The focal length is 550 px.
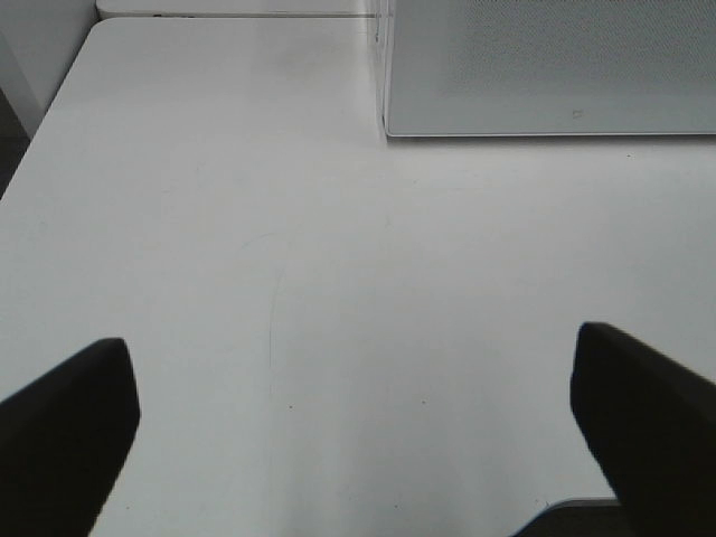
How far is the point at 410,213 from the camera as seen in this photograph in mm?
505

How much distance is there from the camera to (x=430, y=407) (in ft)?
1.26

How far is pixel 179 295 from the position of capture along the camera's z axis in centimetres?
44.5

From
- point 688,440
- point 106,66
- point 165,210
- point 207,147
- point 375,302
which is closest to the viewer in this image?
point 688,440

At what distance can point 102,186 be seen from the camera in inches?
20.81

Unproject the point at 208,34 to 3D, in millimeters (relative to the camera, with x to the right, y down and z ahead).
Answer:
(-188, -268, 711)

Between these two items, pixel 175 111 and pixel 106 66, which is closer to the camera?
pixel 175 111

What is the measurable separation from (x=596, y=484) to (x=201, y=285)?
31.8cm

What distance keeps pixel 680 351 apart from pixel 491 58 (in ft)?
0.92

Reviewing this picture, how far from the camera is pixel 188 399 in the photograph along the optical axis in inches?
15.28

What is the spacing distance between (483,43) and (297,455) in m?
0.36

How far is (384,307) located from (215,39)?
1.479 ft

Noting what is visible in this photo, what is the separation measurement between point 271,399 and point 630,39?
419 mm

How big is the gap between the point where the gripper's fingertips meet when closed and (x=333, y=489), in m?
0.26

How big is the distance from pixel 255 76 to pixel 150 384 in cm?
39.0

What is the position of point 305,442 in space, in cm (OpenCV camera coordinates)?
(-3.3, 13.2, 36.8)

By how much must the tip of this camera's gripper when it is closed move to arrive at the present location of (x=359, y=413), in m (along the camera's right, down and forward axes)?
(0.003, 0.085, 0.261)

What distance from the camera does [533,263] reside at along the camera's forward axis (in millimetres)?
466

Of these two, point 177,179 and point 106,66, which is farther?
point 106,66

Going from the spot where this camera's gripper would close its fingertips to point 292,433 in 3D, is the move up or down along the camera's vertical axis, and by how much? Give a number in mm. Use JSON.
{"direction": "down", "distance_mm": 95}

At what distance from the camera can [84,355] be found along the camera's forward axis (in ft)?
0.35

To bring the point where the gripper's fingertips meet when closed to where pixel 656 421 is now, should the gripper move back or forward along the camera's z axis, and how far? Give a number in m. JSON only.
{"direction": "back", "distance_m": 0.027}

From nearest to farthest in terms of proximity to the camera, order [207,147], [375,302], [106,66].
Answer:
1. [375,302]
2. [207,147]
3. [106,66]

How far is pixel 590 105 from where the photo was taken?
529 mm

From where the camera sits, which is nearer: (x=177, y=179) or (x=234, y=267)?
(x=234, y=267)

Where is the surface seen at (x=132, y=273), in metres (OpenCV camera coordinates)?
(-0.185, 0.024, 0.460)

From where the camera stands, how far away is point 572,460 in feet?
1.19
